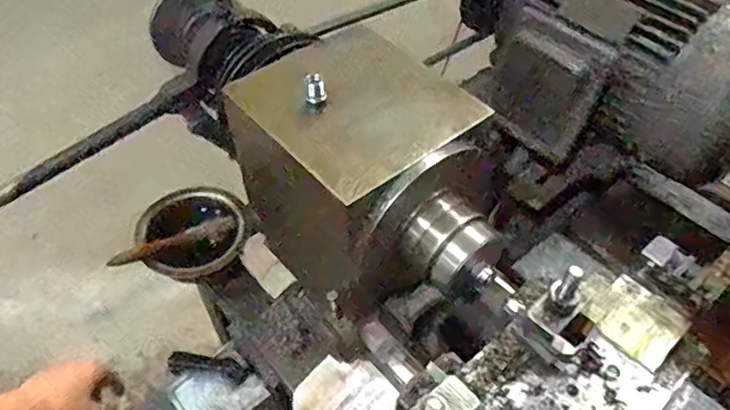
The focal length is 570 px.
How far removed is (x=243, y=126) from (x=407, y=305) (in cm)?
23.4

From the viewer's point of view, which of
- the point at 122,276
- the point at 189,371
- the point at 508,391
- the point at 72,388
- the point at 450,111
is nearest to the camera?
the point at 508,391

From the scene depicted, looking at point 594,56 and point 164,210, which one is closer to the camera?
point 594,56

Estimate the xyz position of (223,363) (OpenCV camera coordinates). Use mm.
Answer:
(-170, 191, 687)

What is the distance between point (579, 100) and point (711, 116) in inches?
4.93

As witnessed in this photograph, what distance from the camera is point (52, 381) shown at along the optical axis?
1.828ft

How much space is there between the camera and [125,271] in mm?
1485

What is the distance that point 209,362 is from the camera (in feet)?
2.238

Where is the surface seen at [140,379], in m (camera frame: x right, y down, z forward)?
(-0.545, 0.422, 1.384)

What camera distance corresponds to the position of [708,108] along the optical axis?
56.7 centimetres

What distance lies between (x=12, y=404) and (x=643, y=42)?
0.705 meters

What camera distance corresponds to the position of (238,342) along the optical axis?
27.16 inches

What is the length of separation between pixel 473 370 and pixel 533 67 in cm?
35.5

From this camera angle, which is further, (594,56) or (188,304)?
(188,304)

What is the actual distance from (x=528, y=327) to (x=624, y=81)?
304mm

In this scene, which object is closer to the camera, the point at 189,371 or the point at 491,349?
the point at 491,349

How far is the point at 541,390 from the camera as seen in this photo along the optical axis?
411 millimetres

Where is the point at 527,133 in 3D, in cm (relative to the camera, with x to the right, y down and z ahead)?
(18.4, -8.1, 64.9)

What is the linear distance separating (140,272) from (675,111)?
4.282 ft

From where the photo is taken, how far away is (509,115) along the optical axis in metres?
0.652

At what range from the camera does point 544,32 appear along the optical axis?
0.615m

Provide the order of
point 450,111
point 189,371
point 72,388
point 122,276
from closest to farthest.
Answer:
point 450,111 < point 72,388 < point 189,371 < point 122,276

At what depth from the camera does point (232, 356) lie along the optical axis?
0.689 m
